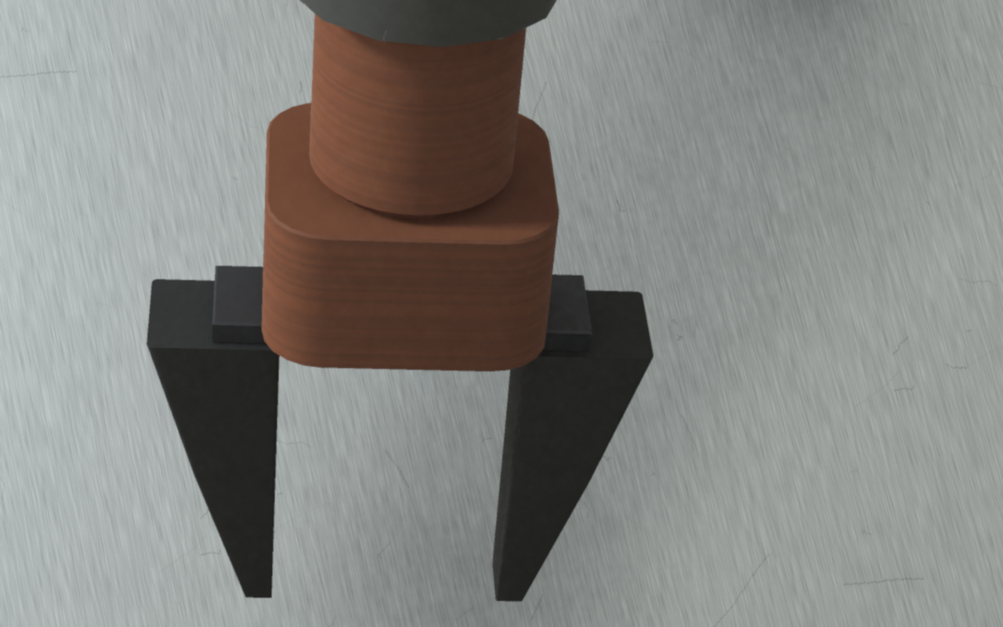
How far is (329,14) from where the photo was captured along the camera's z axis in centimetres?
51.6

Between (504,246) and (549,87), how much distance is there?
445 mm

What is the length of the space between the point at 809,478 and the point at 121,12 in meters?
0.32

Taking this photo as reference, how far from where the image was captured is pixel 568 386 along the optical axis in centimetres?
58.9

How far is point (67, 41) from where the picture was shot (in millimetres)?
990

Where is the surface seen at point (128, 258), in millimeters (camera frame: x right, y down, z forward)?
(-144, -21, 970)

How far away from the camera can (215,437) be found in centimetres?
59.3

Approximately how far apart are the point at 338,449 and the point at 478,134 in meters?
0.43

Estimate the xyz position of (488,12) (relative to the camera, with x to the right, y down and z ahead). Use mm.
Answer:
(-3, -61, 512)

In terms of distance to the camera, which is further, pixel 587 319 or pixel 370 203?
pixel 587 319

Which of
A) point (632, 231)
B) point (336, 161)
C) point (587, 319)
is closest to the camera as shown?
point (336, 161)

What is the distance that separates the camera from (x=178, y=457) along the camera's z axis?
37.48 inches

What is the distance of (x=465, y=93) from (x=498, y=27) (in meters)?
0.02

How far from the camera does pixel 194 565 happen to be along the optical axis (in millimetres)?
943

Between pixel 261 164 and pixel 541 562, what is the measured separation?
386 mm

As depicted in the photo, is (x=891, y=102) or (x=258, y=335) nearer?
(x=258, y=335)

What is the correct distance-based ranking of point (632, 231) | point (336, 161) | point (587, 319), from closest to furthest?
point (336, 161) < point (587, 319) < point (632, 231)

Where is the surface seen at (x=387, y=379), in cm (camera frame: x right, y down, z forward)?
(-4.3, 2.5, 95.8)

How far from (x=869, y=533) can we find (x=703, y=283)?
0.373ft

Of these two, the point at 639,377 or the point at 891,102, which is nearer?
the point at 639,377

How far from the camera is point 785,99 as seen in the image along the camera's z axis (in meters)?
0.98

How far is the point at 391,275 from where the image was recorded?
54.8cm

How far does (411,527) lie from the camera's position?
945 millimetres
